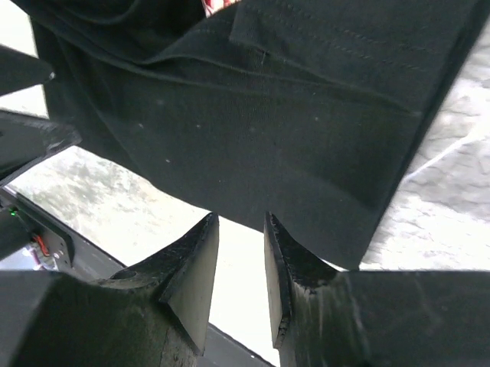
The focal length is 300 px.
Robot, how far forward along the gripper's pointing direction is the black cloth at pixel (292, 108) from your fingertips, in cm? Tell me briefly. About 6.1 centimetres.
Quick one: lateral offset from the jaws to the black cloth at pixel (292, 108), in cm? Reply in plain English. 2.8 centimetres to the right to line up with the black cloth at pixel (292, 108).
